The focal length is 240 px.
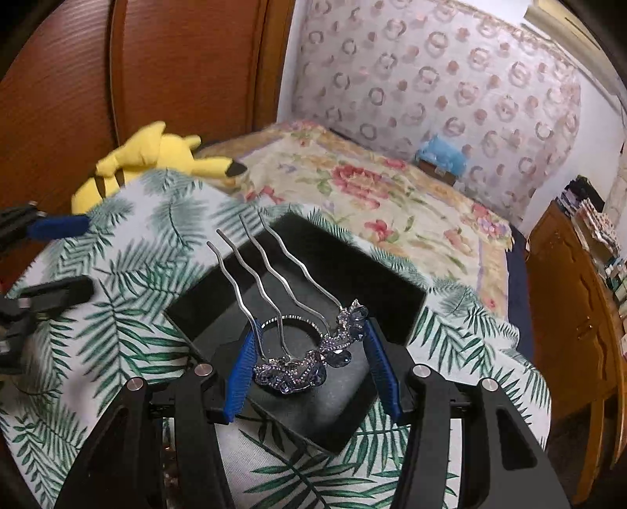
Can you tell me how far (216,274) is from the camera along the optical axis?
153mm

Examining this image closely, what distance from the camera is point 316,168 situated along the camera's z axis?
3.157 ft

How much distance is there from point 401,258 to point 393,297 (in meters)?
0.53

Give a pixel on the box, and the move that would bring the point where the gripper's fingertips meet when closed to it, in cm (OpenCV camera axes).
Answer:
(352, 262), offset (3.0, -3.8, 5.4)

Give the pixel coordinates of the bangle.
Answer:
(297, 317)

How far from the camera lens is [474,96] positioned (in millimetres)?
1097

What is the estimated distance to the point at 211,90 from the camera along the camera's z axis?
78.1 centimetres

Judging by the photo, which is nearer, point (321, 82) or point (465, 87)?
point (465, 87)

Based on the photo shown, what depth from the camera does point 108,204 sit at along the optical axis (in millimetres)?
255

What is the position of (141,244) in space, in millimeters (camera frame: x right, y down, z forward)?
(-191, -22, 221)

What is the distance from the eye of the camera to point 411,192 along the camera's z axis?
96.3 centimetres

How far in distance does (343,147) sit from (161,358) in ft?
4.05

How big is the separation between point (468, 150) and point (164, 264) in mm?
1948

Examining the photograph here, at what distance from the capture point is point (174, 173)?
1.036 ft

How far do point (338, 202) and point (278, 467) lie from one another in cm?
78.1

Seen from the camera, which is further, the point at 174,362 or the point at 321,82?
the point at 321,82

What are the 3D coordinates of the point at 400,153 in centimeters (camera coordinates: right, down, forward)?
(70.2, -88.4, 169.1)

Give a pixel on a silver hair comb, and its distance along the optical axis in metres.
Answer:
(297, 368), 0.111 metres

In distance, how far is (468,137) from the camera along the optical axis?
131.6 cm
